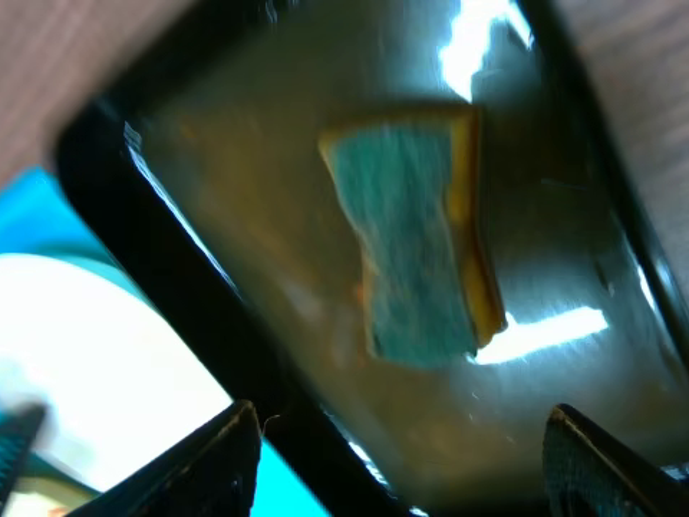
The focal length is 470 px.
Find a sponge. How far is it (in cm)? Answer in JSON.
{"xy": [401, 157], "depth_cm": 14.8}
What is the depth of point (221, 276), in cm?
22.6
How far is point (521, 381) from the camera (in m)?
0.21
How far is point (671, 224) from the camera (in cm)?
17.1
